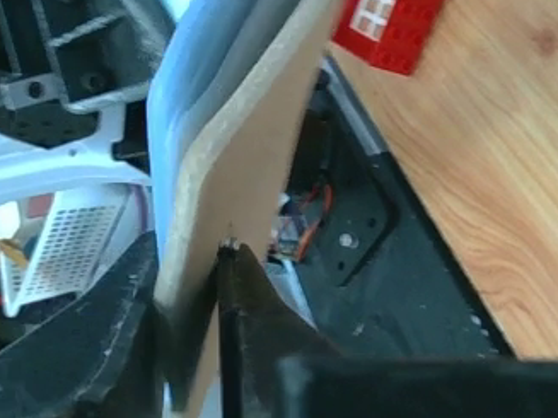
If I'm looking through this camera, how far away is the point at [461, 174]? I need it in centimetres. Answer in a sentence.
I'd estimate 41.7 centimetres.

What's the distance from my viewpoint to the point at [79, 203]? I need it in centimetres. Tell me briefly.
Roughly 85.8 centimetres from the viewpoint.

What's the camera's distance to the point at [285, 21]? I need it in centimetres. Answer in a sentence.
It's about 11.9 centimetres away.

